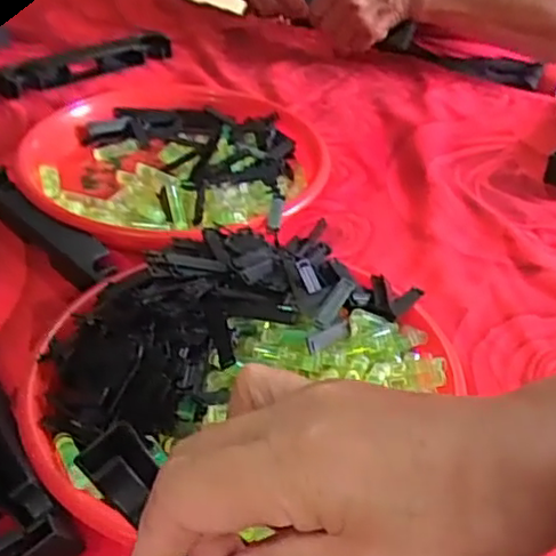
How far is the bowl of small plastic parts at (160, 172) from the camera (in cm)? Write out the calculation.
Edge pixels: (22, 192), (321, 140)
True size ≈ 25.5 cm
Apparent size = √((321 - 22)² + (192 - 140)²) = 303 px
Focal length ≈ 730 px
Depth = focal length · true size / apparent size = 730 · 25.5 / 303 = 61.4 cm
